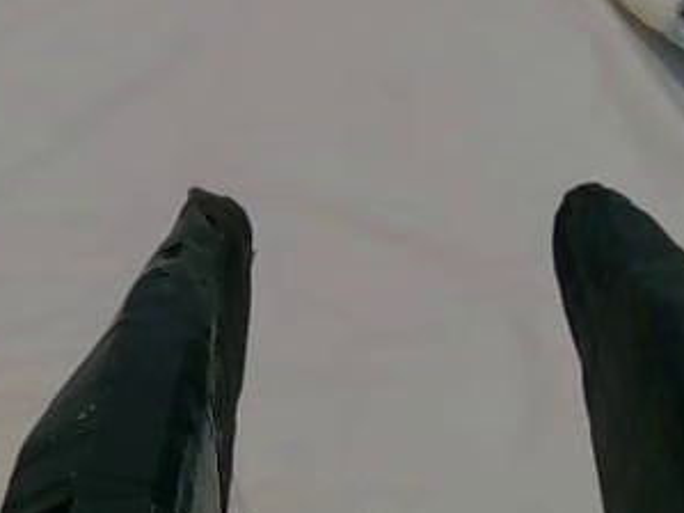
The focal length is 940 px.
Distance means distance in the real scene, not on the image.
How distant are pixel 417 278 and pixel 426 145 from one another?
96 millimetres

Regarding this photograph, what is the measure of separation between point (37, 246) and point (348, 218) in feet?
0.564

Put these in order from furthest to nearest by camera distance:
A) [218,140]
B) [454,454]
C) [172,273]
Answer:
[218,140] → [454,454] → [172,273]

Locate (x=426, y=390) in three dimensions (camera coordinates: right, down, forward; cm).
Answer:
(4.0, 6.3, 46.3)

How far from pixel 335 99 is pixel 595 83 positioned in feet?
0.538

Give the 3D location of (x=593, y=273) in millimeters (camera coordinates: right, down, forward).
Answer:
(25, 2, 95)

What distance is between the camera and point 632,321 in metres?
0.085

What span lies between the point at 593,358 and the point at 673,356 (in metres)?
0.018

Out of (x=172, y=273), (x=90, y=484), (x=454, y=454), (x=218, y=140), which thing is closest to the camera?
(x=90, y=484)

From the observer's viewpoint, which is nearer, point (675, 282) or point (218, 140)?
point (675, 282)

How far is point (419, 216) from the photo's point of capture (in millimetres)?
526

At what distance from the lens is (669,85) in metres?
0.584

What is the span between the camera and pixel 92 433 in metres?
0.068

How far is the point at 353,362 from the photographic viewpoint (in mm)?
473

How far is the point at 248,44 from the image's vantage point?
61.7 cm

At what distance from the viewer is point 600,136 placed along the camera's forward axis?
560 mm

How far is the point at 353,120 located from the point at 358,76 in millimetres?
39

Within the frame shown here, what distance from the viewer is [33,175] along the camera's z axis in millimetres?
545

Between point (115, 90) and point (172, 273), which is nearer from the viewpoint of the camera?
point (172, 273)

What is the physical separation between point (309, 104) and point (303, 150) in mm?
39

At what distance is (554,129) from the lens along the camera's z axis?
0.565 m

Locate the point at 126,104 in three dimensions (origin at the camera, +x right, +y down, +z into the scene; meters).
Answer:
(-0.136, -0.096, 0.583)
